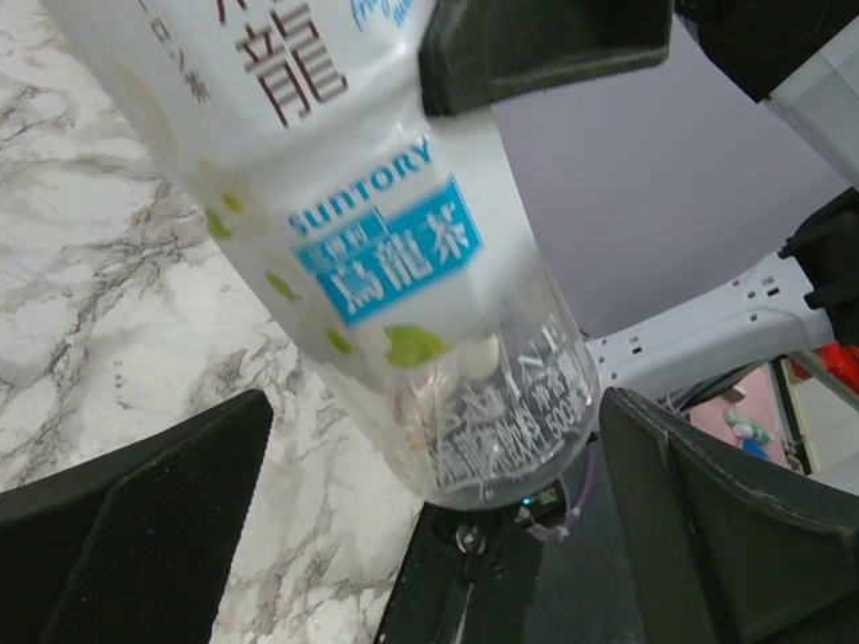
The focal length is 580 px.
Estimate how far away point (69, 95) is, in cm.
56.9
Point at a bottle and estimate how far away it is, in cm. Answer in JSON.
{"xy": [355, 193], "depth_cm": 9.8}
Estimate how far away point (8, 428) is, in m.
0.379
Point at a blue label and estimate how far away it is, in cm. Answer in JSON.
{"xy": [383, 258], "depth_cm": 10.5}
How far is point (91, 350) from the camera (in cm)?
43.9
